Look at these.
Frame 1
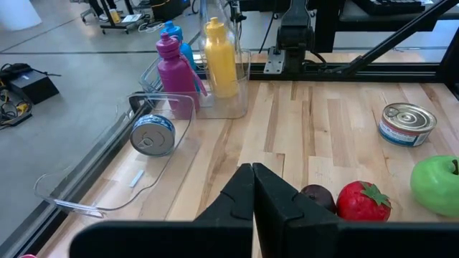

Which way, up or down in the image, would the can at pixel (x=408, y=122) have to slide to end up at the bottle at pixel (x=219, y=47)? Up
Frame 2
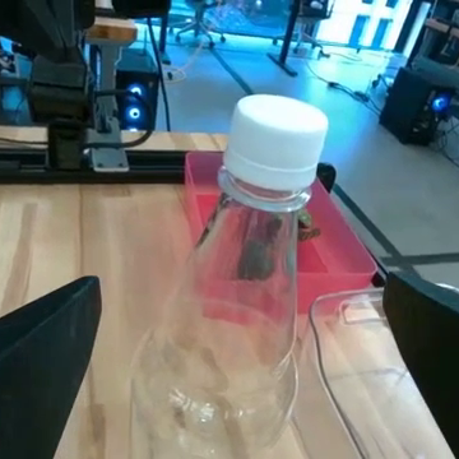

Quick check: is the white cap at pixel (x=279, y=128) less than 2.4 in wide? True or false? True
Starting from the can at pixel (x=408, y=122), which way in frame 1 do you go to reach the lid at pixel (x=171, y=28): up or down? Up
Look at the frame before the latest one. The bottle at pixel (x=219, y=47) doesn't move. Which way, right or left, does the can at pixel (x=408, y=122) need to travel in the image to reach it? Left
